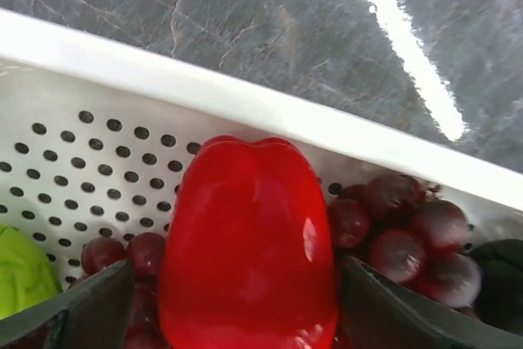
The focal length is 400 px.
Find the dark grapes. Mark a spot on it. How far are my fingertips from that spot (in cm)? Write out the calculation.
Where the fingertips would meet: at (236, 267), depth ≈ 14.9 cm
Dark grapes: at (396, 236), depth ≈ 14.9 cm
Forward = object depth - fingertip depth = 14.9 - 14.9 = 0.0 cm
Right of the fingertips ≈ 6.1 cm
Down from the fingertips ≈ -1.1 cm
Total distance = sqrt(forward^2 + right^2 + down^2) = sqrt(0.0^2 + 6.1^2 + (-1.1)^2) = 6.2 cm
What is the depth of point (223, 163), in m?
0.14
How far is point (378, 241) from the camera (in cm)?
15.1
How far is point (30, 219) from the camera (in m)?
0.18
